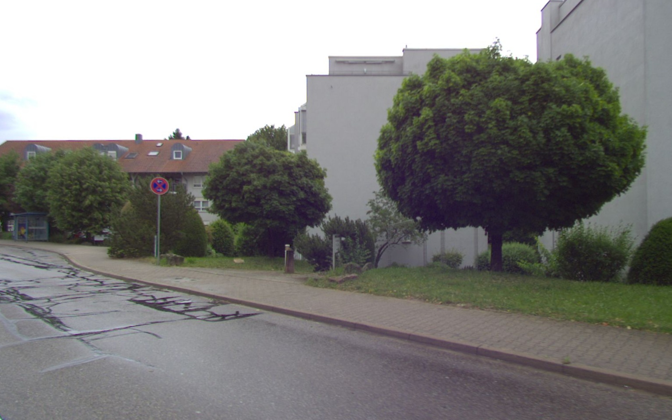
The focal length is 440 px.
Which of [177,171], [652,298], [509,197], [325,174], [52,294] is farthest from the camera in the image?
[177,171]

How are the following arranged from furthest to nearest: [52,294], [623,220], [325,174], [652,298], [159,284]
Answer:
[325,174] > [623,220] > [159,284] > [52,294] > [652,298]

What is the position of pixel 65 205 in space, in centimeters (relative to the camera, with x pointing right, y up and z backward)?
(-1990, 29, -3353)

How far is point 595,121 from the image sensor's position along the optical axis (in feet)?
31.4

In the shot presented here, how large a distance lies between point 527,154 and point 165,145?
5586 cm

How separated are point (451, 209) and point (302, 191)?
7489 millimetres

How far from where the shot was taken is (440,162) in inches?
406

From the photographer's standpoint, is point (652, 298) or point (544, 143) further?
point (544, 143)

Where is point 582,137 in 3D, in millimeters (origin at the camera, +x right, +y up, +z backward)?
(5405, 1535, -9377)

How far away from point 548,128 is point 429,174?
281 cm

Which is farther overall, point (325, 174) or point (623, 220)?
point (325, 174)

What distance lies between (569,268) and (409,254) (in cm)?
1349

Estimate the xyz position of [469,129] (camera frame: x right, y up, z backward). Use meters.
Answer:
(3.03, 1.77, -9.83)

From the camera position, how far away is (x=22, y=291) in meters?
9.55

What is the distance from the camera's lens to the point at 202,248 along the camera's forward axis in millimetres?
25060

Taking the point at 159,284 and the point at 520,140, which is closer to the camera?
the point at 520,140

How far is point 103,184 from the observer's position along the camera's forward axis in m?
33.9

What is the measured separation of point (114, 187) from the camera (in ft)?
114

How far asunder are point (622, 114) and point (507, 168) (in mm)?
3100

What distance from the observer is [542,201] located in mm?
10182

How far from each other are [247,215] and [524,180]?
1146 cm

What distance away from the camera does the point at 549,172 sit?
31.0ft

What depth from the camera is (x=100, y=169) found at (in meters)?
34.7
